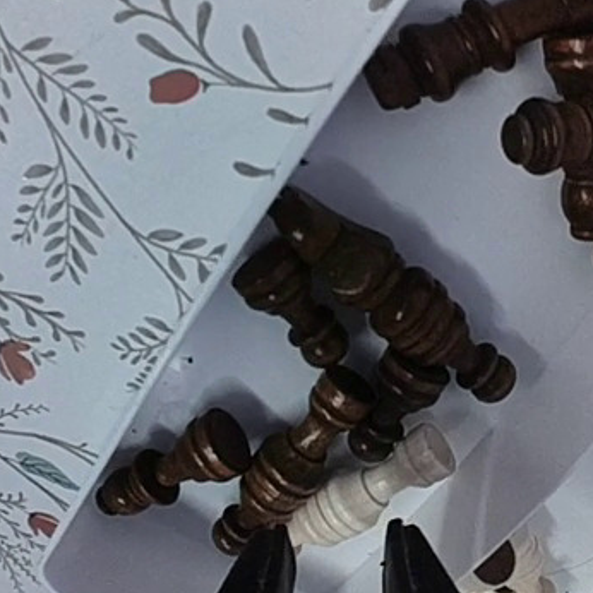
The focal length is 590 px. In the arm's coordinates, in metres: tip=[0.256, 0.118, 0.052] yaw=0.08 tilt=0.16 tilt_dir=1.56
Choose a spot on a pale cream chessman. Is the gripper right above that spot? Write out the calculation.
Pale cream chessman: at (348, 508)
Where the gripper would land: (330, 451)
Error right in the picture ≈ 0.004 m
Error up in the picture ≈ -0.015 m
Picture right, in the arm's axes = (cos(yaw), sin(yaw)) = (cos(0.08), sin(0.08)) = (0.997, 0.080)
Picture up, in the arm's axes = (-sin(yaw), cos(yaw)) = (-0.080, 0.997)
Move = error right × picture right + error up × picture up = 0.004 × (0.997, 0.080) + (-0.015) × (-0.080, 0.997) = (0.005, -0.015) m
Goal = tip + move = (0.256, 0.118) + (0.005, -0.015) = (0.261, 0.103) m
Length of the move = √(0.005² + (-0.015)²) = 0.016 m
Lined up (within 0.02 m)? 0.016 < 0.02, so yes
